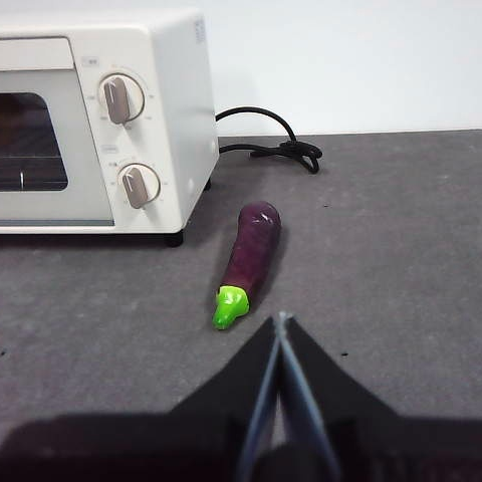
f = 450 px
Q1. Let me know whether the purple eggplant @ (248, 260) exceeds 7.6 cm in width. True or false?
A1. false

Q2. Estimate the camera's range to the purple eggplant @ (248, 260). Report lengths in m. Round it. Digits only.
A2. 0.38

